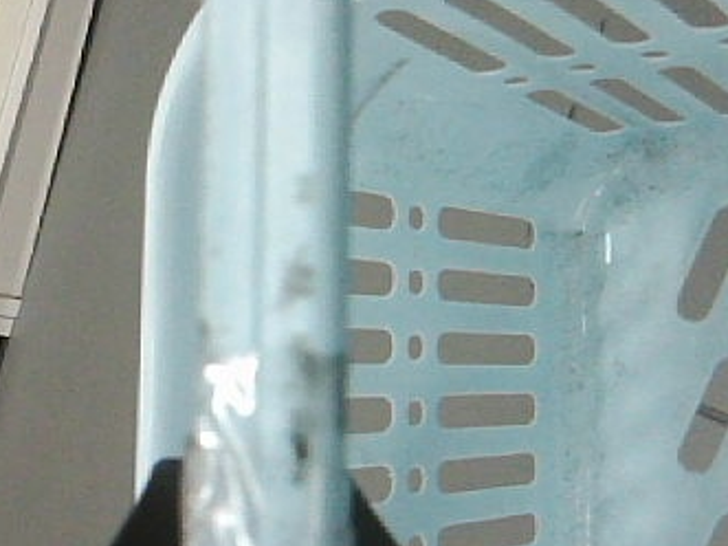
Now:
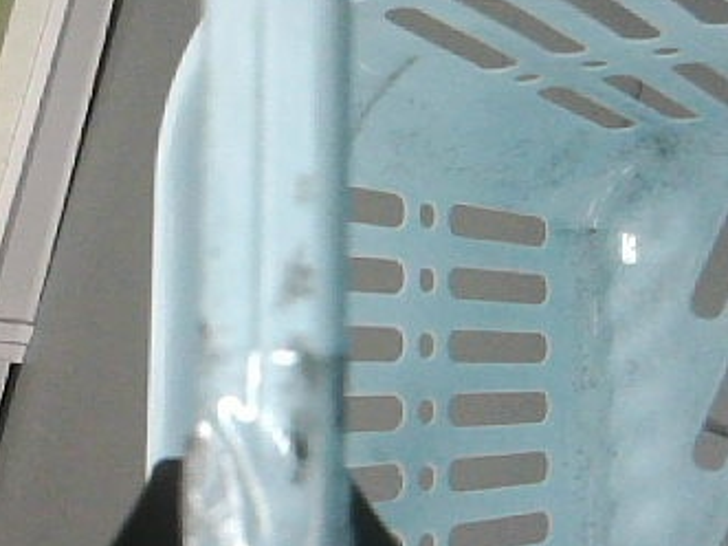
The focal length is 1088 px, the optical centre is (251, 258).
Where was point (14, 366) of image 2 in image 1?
[2, 339]
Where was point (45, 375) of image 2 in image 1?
[32, 348]
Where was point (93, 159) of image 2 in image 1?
[78, 137]
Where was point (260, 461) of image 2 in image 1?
moved
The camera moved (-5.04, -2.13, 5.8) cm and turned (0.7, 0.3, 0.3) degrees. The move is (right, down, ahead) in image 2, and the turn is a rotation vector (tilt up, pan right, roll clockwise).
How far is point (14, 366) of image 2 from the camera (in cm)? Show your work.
Same point in image 1: (2, 339)
Lens distortion: small
Without the rotation = (2, 339) rotated by (-0.7, -0.3, -0.3) degrees = (-4, 354)
Parallax in x = -4 - 14 = -18 px
Pixels from centre = -4 - 251 = -255 px
Depth = (focal length * move right - pixels from centre * move ahead) / parallax = (1088 * (-5.04) - (-255) * 5.8) / (-18) = (-5483.52 - (-1479)) / (-18) = -4004.52 / (-18) = 222.5 cm
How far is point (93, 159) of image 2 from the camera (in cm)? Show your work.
Same point in image 1: (78, 137)
Lens distortion: small
Without the rotation = (78, 137) rotated by (-0.7, -0.3, -0.3) degrees = (72, 151)
Parallax in x = 72 - 93 = -21 px
Pixels from centre = 72 - 251 = -179 px
Depth = (focal length * move right - pixels from centre * move ahead) / parallax = (1088 * (-5.04) - (-179) * 5.8) / (-21) = (-5483.52 - (-1038.2)) / (-21) = -4445.32 / (-21) = 211.7 cm
